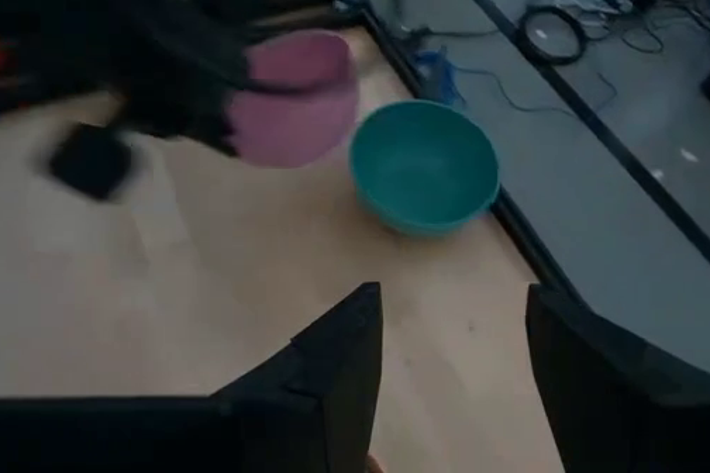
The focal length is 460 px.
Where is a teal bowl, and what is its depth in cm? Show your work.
Location: (424, 162)
Opposite edges: (371, 114), (473, 217)
Apparent size = √((473 − 371)² + (217 − 114)²) = 145 px
Physical size ≈ 16.0 cm
Depth = focal length × physical size ÷ apparent size = 460 × 16.0 ÷ 145 = 50.8 cm
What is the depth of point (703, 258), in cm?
140.4
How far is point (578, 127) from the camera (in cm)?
161.8
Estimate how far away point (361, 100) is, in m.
0.570
